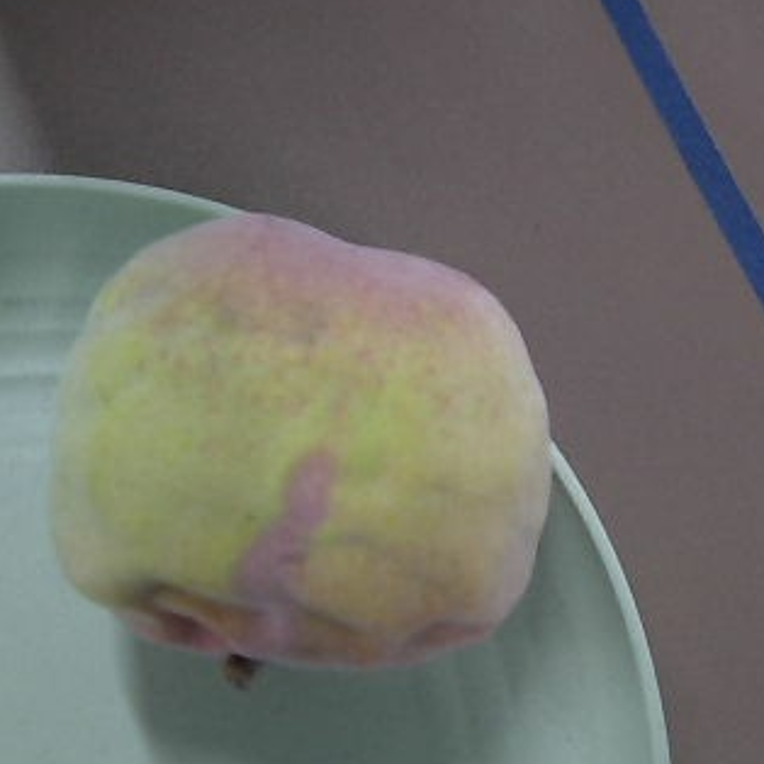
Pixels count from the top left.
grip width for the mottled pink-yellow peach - 7.5 cm.
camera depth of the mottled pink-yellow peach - 15.5 cm.
